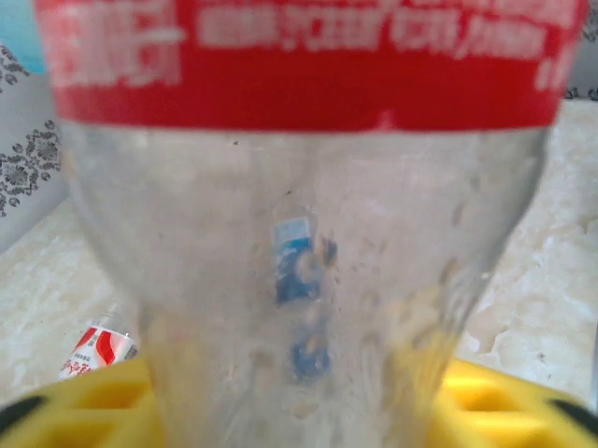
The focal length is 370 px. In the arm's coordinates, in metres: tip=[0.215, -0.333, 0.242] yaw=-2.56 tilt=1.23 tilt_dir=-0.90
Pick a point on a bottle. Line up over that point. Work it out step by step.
Bottle: pixel (106, 344)
Spot straight below the gripper: below the picture
Offset right in the picture ≈ -0.205 m
Offset up in the picture ≈ 0.102 m
Picture right, in the arm's axes = (cos(yaw), sin(yaw)) = (cos(-2.56), sin(-2.56)) = (-0.836, -0.549)
Picture up, in the arm's axes = (-sin(yaw), cos(yaw)) = (0.549, -0.836)
Move = offset right × picture right + offset up × picture up = -0.205 × (-0.836, -0.549) + 0.102 × (0.549, -0.836) = (0.227, 0.027) m
Target = tip + move = (0.215, -0.333) + (0.227, 0.027) = (0.442, -0.306) m
Distance to move = √(0.227² + 0.027²) = 0.229 m
Lined up already (within 0.02 m)? 0.229 ≥ 0.02, so no
